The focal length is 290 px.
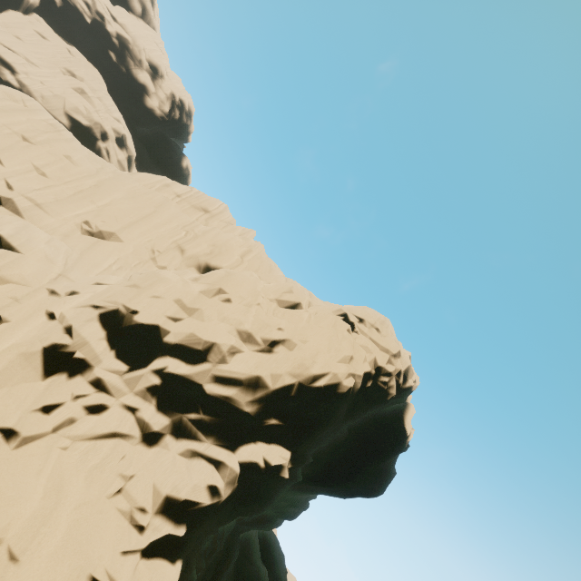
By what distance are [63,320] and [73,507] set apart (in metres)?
6.66

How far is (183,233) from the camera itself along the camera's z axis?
23.2 m

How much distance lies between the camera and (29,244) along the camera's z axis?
43.2 feet

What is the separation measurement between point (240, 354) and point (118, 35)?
89246 millimetres

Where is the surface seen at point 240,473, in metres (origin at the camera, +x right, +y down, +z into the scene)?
(-2.02, 7.34, 11.66)

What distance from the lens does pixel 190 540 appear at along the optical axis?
10875 mm

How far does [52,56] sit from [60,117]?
538 inches

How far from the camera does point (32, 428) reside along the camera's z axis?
980 cm

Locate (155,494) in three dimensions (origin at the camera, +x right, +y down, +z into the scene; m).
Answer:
(-4.79, 7.25, 10.33)

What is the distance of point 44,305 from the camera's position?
1217 cm

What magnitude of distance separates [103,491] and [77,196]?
712 inches

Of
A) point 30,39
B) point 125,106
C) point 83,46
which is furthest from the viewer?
point 125,106

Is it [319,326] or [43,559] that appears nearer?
[43,559]

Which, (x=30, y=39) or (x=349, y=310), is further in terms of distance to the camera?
(x=30, y=39)

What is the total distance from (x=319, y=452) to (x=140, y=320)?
1192cm

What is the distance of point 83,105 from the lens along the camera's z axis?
5416 centimetres

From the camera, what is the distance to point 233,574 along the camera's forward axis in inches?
983

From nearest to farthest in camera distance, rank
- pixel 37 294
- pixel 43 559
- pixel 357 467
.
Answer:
pixel 43 559, pixel 37 294, pixel 357 467

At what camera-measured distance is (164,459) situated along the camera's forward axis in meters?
11.0

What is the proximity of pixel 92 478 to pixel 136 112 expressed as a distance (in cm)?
9043

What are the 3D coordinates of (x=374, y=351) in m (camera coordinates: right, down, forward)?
(4.70, 3.43, 16.25)

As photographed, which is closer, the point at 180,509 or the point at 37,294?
the point at 180,509

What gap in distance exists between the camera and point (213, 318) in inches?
526
